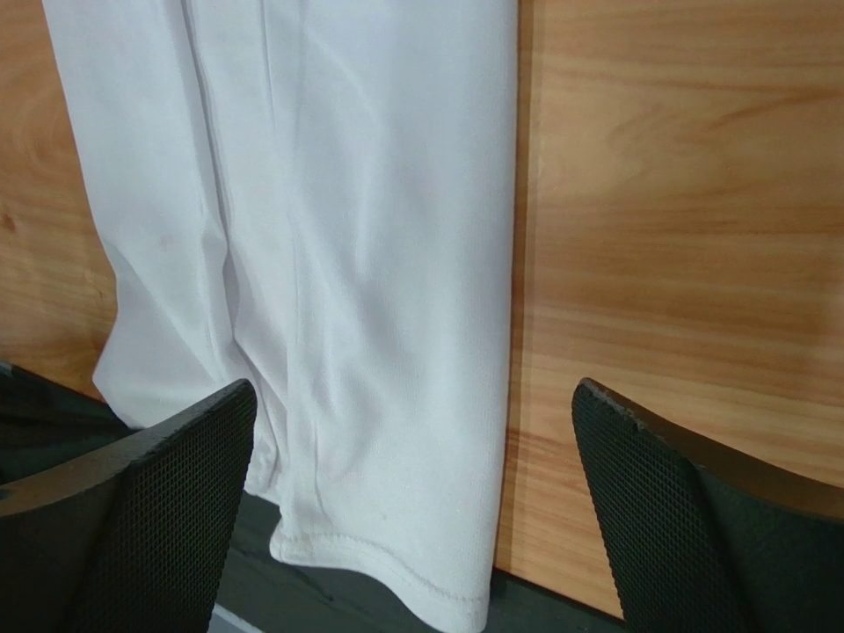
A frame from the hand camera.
Operator: The white t-shirt located at x=367, y=198 on the left side of the tool? Format: JSON
Robot: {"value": true}
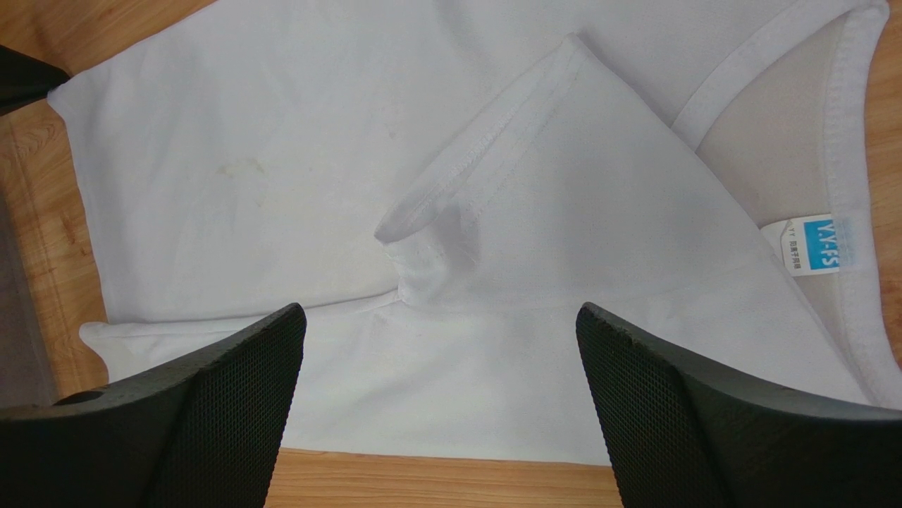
Operator: The light-blue neck label located at x=828, y=243 on the left side of the tool? Format: JSON
Robot: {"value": false}
